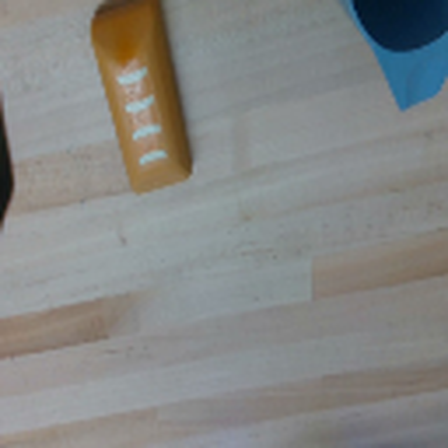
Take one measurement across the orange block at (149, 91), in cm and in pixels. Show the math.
True size ≈ 4.5 cm
Edge pixels: (111, 99), (176, 86)
Size in the image = √((176 - 111)² + (99 - 86)²) = 66 px
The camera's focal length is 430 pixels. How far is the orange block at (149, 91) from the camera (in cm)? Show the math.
Distance from the camera = focal length · true size / size in the image = 430 · 4.5 / 66 = 29.3 cm
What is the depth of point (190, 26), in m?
0.305
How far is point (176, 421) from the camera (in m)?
0.453
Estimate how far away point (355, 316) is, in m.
0.405
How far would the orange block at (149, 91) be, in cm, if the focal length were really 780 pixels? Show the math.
Distance from the camera = focal length · true size / size in the image = 780 · 4.5 / 66 = 53.2 cm
